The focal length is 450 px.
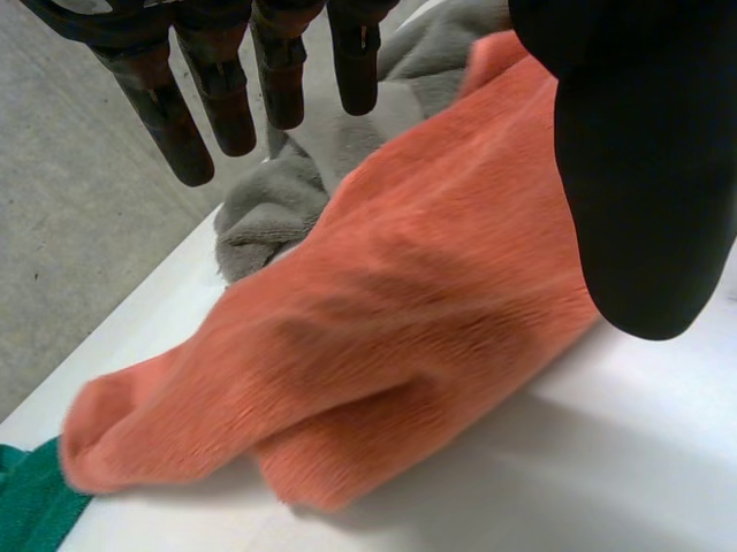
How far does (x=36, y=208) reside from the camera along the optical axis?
573 mm

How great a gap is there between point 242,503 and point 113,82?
60.8cm

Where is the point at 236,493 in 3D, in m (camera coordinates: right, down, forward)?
(-0.071, 0.115, 0.240)

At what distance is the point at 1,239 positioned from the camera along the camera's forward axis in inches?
21.84

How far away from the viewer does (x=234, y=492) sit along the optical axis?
24.1 cm

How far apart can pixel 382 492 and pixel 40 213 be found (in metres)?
0.600

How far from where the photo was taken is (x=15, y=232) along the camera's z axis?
1.846ft

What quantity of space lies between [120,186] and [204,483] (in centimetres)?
51.3

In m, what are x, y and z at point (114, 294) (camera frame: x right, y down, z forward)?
(-0.361, 0.021, 0.636)

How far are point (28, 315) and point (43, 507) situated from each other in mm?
375

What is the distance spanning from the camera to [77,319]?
612mm

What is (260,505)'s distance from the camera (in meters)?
0.225

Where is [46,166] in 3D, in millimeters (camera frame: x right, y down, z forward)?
(-414, -146, 574)

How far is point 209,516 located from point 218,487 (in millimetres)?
15

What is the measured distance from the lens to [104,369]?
489 mm

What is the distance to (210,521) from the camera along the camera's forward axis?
0.238 metres

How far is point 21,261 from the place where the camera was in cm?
56.9

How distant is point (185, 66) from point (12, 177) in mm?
276
